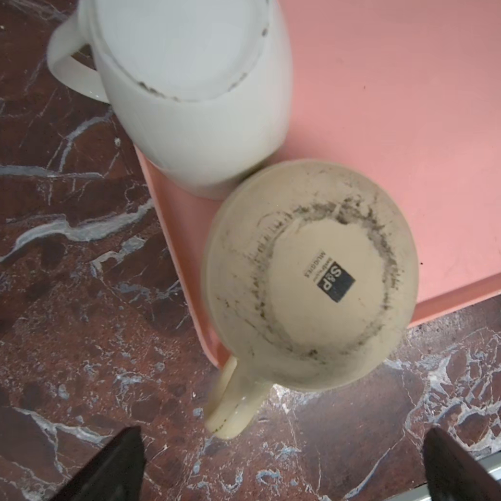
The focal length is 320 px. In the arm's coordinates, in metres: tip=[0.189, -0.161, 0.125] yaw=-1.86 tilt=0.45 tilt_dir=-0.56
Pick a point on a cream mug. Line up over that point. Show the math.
Cream mug: at (309, 276)
Spot straight below the gripper: (274, 384)
Error right in the image ≈ 0.011 m
Error up in the image ≈ 0.045 m
Image right, in the arm's axes = (cos(yaw), sin(yaw)) = (cos(-1.86), sin(-1.86)) = (-0.285, -0.958)
Image up, in the arm's axes = (-sin(yaw), cos(yaw)) = (0.958, -0.285)
Move = error right × image right + error up × image up = 0.011 × (-0.285, -0.958) + 0.045 × (0.958, -0.285) = (0.040, -0.023) m
New position = tip + move = (0.189, -0.161) + (0.040, -0.023) = (0.229, -0.184) m
Length of the move = √(0.040² + (-0.023)²) = 0.046 m
Lined up already (within 0.02 m)? 0.046 ≥ 0.02, so no
